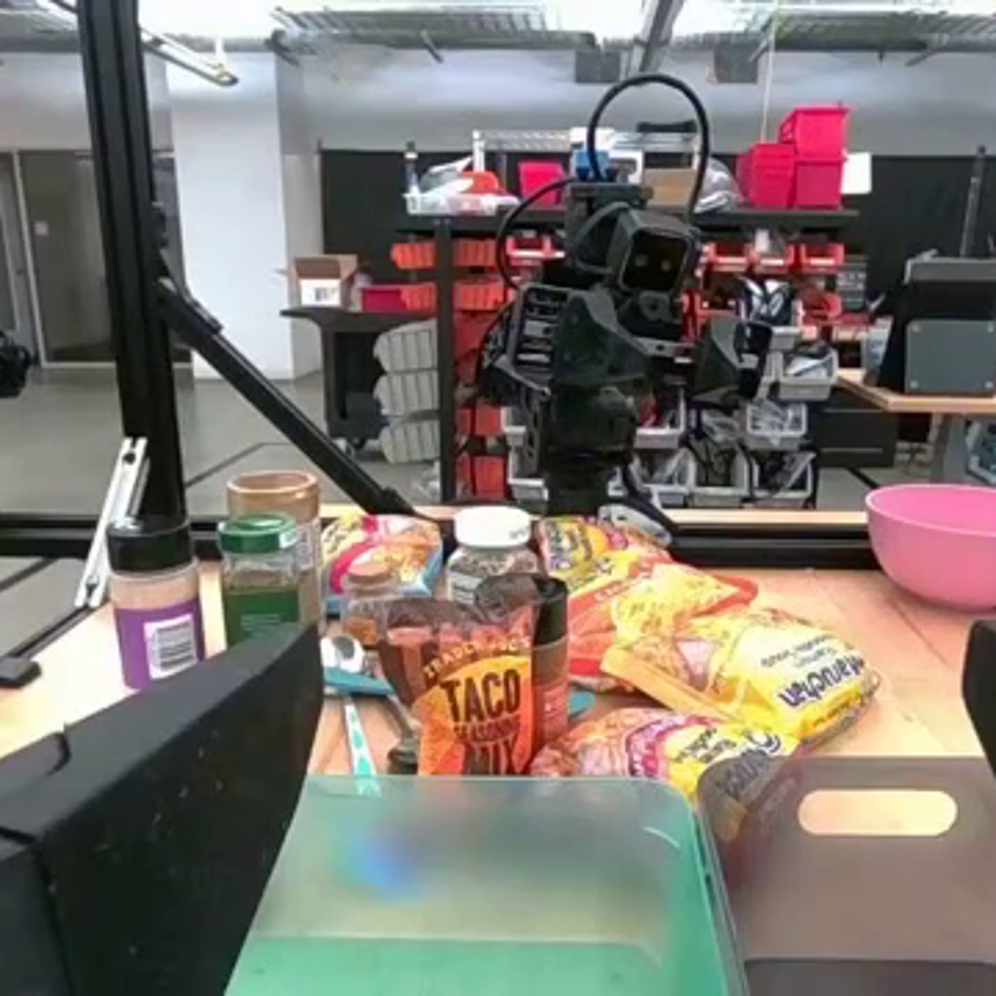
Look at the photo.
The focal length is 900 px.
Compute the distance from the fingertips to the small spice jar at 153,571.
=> 0.440 metres
